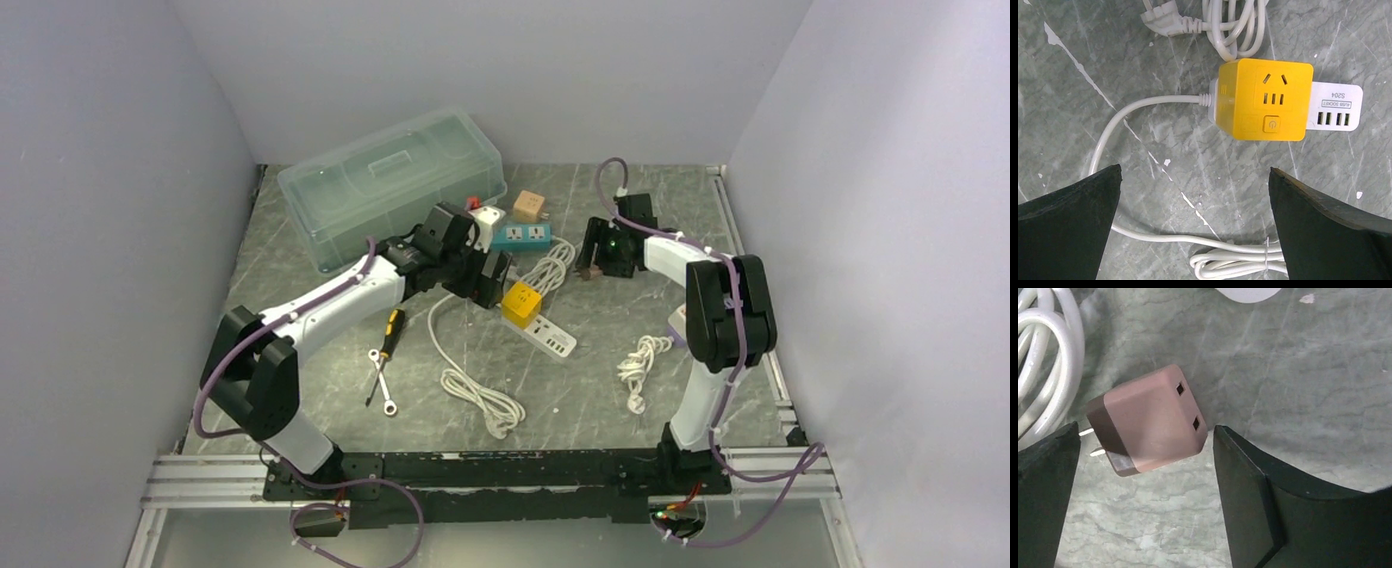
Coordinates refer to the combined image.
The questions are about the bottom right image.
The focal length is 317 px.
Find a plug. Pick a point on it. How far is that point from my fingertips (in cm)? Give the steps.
Where the fingertips would meet: at (1147, 431), depth: about 14.9 cm
Plug: at (1146, 429), depth: about 13.8 cm
Ahead = object depth - fingertip depth = 13.8 - 14.9 = -1.1 cm
Right of the fingertips: about 0.0 cm
Down from the fingertips: about -0.2 cm
Straight-line distance = sqrt(ahead^2 + right^2 + down^2) = sqrt((-1.1)^2 + 0.0^2 + (-0.2)^2) = 1.1 cm
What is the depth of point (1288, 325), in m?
0.132
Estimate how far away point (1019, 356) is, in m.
0.164
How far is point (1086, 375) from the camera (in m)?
0.172
